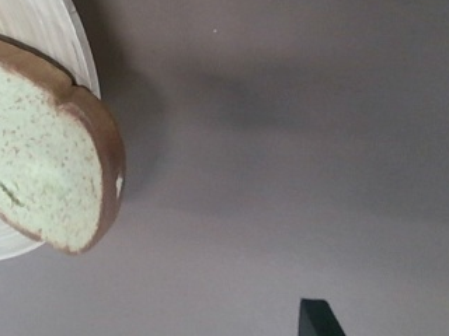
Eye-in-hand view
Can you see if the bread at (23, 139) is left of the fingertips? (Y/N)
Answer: Y
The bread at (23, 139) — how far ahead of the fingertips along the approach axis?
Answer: 13 cm
